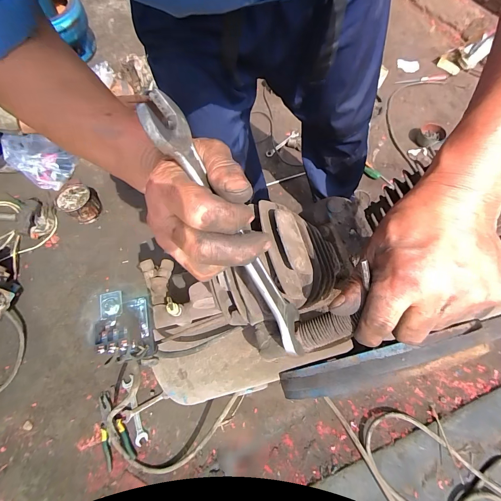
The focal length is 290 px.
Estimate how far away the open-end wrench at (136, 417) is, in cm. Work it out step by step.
Opposite edges: (126, 376), (142, 445)
Physical size parallel to the image plane: about 21.9 cm
Size in the image = sqrt((142 - 126)^2 + (445 - 376)^2) = 71 px
Distance = focal length * physical size / size in the image = 290 * 21.9 / 71 = 89.5 cm
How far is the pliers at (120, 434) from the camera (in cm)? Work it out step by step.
Opposite edges: (106, 391), (134, 460)
Physical size parallel to the image plane: about 22.5 cm
Size in the image = sqrt((134 - 106)^2 + (460 - 391)^2) = 74 px
Distance = focal length * physical size / size in the image = 290 * 22.5 / 74 = 88.2 cm
